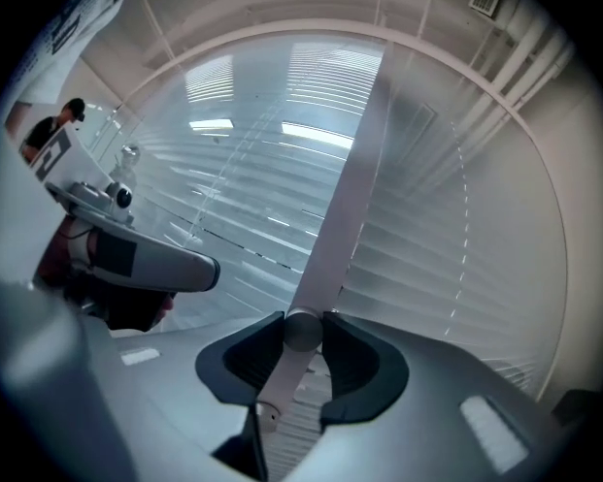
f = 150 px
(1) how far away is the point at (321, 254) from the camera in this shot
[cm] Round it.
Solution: 11 cm
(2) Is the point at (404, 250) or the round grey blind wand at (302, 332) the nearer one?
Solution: The round grey blind wand at (302, 332)
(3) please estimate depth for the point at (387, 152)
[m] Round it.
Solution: 0.17 m
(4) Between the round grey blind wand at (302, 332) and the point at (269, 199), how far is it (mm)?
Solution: 142 mm
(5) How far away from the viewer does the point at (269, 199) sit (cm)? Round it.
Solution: 17 cm
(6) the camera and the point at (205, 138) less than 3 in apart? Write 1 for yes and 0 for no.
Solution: 0
